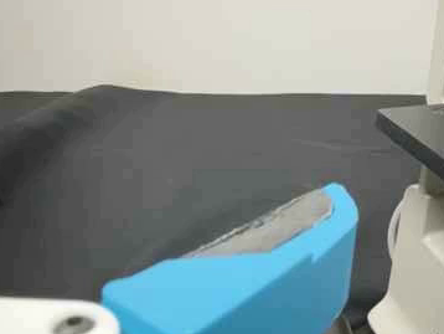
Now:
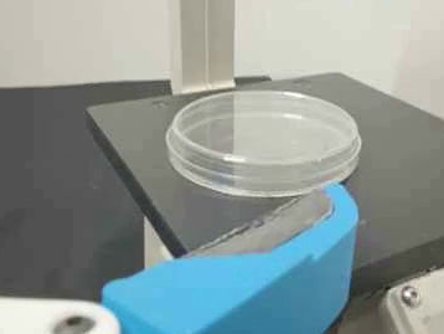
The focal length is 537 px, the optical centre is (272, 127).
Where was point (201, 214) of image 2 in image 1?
out of view
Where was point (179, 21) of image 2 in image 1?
out of view
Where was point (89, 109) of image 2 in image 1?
[381, 111]
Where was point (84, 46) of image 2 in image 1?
[288, 61]
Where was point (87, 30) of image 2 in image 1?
[292, 47]
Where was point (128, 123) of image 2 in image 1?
[423, 126]
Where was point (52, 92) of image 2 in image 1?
[258, 101]
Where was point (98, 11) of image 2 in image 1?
[304, 30]
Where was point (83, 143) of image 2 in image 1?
[295, 147]
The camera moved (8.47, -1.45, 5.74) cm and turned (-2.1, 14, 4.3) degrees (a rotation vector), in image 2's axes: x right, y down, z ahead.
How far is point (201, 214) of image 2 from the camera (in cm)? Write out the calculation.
Same point in image 1: out of view, so can't triangulate
Estimated depth ≈ 20.4 cm
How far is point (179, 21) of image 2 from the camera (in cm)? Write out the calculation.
Same point in image 1: out of view, so can't triangulate
Estimated depth ≈ 35.1 cm
